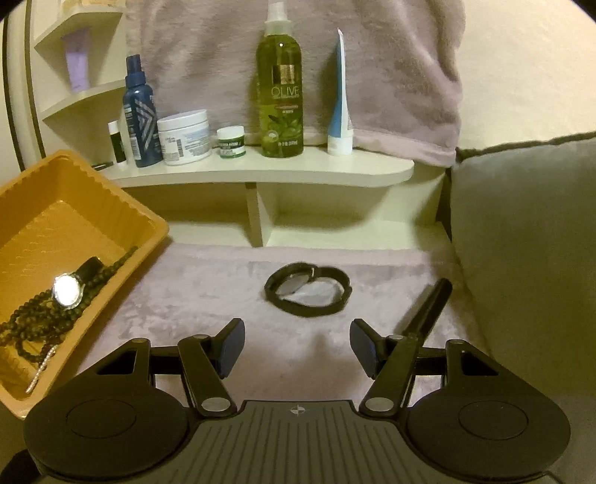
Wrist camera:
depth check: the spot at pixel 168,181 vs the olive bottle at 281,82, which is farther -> spot at pixel 168,181
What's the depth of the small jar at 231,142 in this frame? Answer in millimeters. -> 295
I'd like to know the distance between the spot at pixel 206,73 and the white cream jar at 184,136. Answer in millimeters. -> 91
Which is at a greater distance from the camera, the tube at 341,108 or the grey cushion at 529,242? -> tube
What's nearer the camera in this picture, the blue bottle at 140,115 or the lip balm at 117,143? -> blue bottle
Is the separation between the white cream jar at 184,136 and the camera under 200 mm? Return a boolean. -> false
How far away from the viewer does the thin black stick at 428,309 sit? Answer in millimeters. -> 219
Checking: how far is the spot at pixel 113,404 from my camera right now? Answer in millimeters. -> 48
